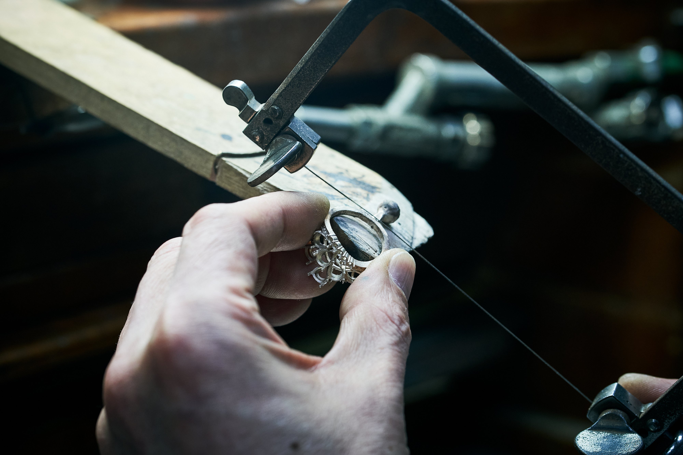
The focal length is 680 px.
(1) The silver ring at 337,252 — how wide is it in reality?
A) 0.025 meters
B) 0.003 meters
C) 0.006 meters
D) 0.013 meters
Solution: A
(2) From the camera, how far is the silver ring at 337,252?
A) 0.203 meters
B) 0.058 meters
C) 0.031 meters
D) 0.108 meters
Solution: A
